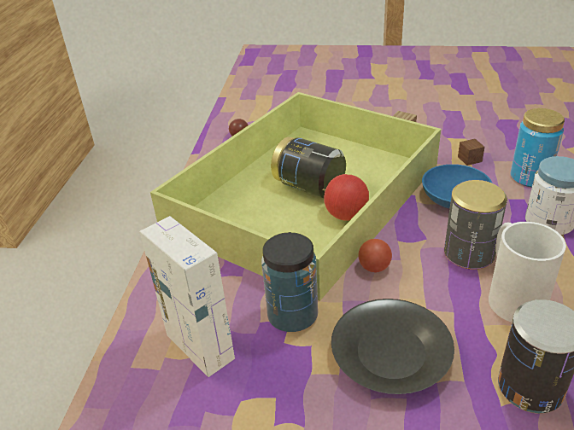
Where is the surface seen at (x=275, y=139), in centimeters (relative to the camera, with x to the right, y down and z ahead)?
(-2.2, -14.5, 112.0)

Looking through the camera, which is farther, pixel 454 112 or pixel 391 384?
pixel 454 112

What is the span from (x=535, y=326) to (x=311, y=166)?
449 mm

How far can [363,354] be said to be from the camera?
27.87 inches

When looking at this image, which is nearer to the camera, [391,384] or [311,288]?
[391,384]

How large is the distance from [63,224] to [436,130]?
1.429 meters

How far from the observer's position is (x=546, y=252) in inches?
28.86

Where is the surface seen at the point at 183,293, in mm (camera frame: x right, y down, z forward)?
(-111, 84, 634)

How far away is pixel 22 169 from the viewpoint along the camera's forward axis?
1923mm

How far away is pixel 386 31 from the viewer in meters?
2.130

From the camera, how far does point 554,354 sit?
1.862ft

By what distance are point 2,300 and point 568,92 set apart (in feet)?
5.224

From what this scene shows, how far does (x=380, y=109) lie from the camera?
123.2cm

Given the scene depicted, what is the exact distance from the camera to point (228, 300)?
80.2 centimetres

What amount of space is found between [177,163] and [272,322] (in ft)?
5.302

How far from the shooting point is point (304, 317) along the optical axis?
0.732 m

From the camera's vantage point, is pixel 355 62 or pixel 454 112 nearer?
pixel 454 112
